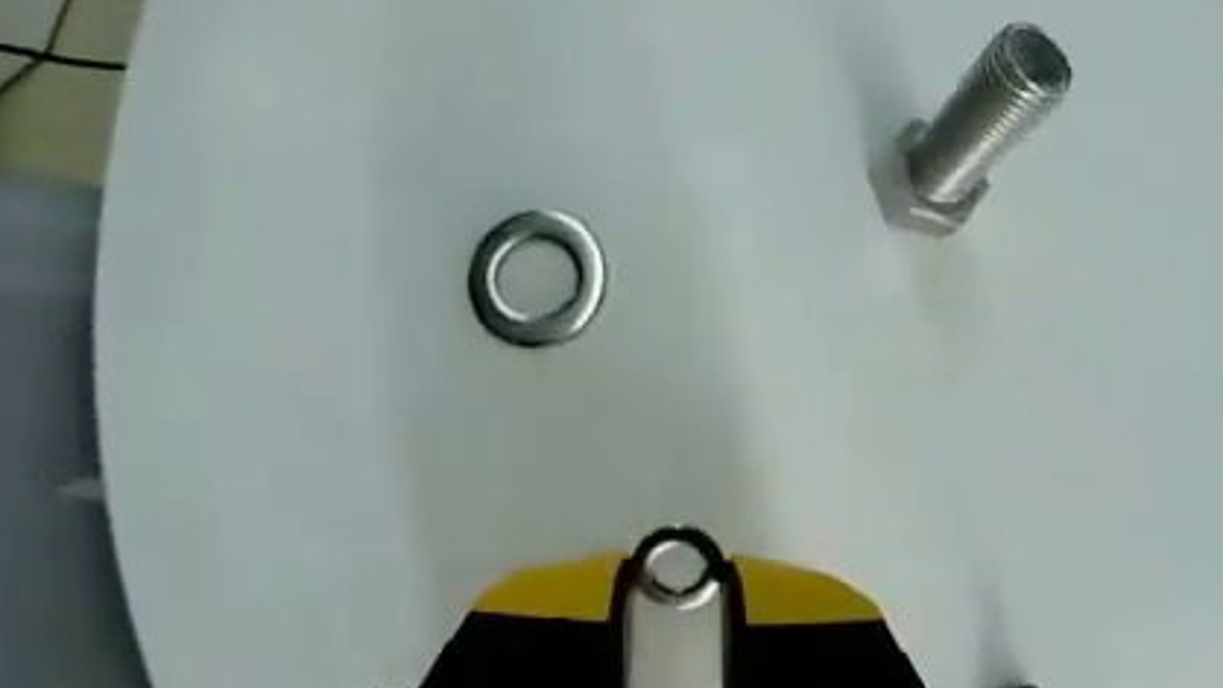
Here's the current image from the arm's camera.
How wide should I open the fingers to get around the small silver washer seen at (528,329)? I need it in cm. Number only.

3.6

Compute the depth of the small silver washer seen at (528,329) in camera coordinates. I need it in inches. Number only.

6.1

